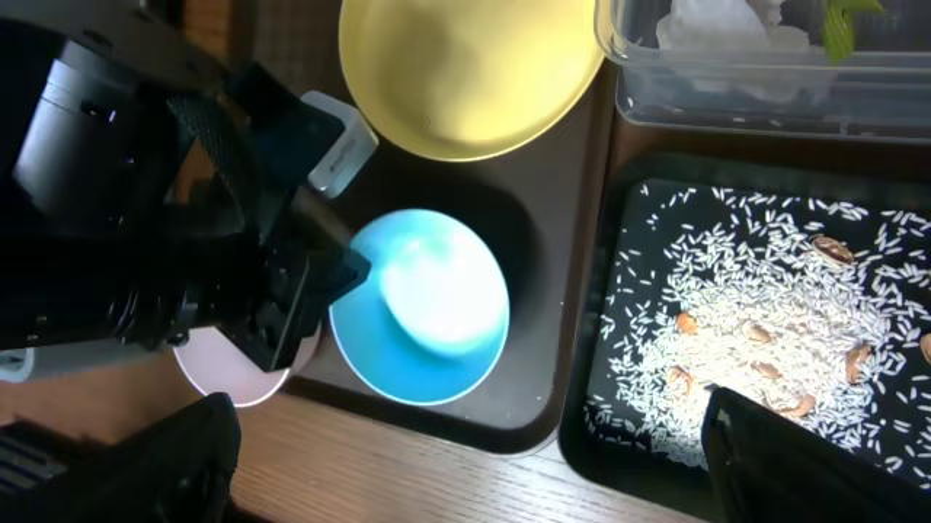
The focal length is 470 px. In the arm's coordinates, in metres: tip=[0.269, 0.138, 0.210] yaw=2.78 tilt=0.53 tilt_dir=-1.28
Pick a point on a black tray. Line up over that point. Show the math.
Black tray: pixel (632, 471)
Where the gripper would land: (575, 314)
Offset right in the image ≈ 0.034 m
Offset up in the image ≈ -0.094 m
Image right, in the arm's axes = (cos(yaw), sin(yaw)) = (cos(2.78), sin(2.78)) = (-0.935, 0.354)
Image up, in the arm's axes = (-sin(yaw), cos(yaw)) = (-0.354, -0.935)
Move = offset right × image right + offset up × image up = 0.034 × (-0.935, 0.354) + (-0.094) × (-0.354, -0.935) = (0.001, 0.100) m
Goal = tip + move = (0.269, 0.138) + (0.001, 0.100) = (0.270, 0.238) m
Distance to move = √(0.001² + 0.100²) = 0.100 m
Lined up before moving (within 0.02 m)? 0.100 ≥ 0.02, so no
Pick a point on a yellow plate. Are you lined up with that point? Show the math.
Yellow plate: pixel (470, 71)
Where the gripper would land: (575, 314)
Offset right in the image ≈ -0.071 m
Offset up in the image ≈ 0.158 m
Image right, in the arm's axes = (cos(yaw), sin(yaw)) = (cos(2.78), sin(2.78)) = (-0.935, 0.354)
Image up, in the arm's axes = (-sin(yaw), cos(yaw)) = (-0.354, -0.935)
Move = offset right × image right + offset up × image up = -0.071 × (-0.935, 0.354) + 0.158 × (-0.354, -0.935) = (0.010, -0.173) m
Goal = tip + move = (0.269, 0.138) + (0.010, -0.173) = (0.279, -0.035) m
Distance to move = √(0.010² + (-0.173)²) = 0.173 m
Lined up (within 0.02 m)? 0.173 ≥ 0.02, so no
